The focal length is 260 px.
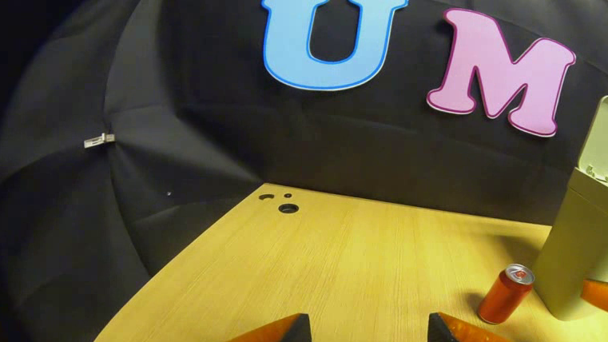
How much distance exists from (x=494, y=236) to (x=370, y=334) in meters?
0.50

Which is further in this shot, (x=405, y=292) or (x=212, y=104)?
(x=212, y=104)

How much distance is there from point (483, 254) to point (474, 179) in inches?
8.96

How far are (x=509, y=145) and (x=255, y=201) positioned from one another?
2.299 feet

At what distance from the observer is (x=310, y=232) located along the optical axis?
56.6 cm

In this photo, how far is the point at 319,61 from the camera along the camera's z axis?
55.6cm

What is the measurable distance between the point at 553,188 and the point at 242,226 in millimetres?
856

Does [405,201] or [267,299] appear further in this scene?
[405,201]

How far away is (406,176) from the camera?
626 millimetres

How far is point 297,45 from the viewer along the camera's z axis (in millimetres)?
548

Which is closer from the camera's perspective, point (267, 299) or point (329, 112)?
point (267, 299)

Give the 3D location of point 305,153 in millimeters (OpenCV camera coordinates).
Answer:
(3, -54, 681)

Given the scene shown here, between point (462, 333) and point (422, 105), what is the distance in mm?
552

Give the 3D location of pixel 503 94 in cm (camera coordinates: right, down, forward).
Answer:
(44.2, -22.9, 43.9)

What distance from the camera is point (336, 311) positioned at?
0.34 metres

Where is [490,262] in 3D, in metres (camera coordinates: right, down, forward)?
(0.416, 0.229, 0.428)

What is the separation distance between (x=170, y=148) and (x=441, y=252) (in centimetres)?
78.2

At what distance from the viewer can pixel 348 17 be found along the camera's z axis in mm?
488

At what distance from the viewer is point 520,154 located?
47.6cm

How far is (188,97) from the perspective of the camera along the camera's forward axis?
0.68m

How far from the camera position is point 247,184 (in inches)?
31.09
